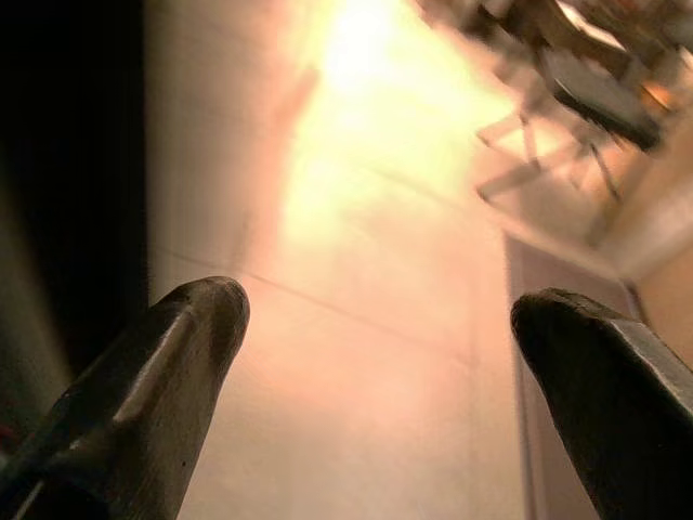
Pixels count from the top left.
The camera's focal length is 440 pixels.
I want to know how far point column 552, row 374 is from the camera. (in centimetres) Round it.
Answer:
9 centimetres
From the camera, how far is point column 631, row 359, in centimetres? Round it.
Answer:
7 centimetres
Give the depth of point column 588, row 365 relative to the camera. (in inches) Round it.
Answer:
3 inches
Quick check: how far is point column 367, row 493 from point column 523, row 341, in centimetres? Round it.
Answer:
80 centimetres
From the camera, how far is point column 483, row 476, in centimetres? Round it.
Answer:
85 centimetres
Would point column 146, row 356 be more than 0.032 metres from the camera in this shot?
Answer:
yes
